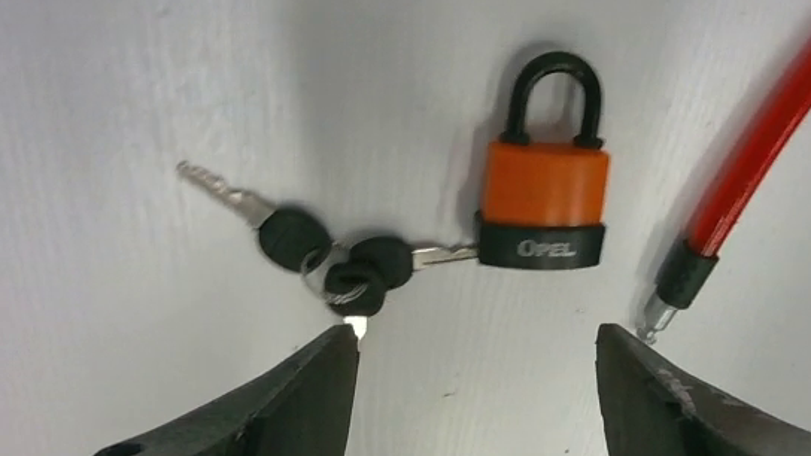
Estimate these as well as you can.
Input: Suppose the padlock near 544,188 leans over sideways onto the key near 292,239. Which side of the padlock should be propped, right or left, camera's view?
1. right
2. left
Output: 2. left
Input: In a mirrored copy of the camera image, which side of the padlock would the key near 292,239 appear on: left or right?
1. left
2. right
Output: 2. right
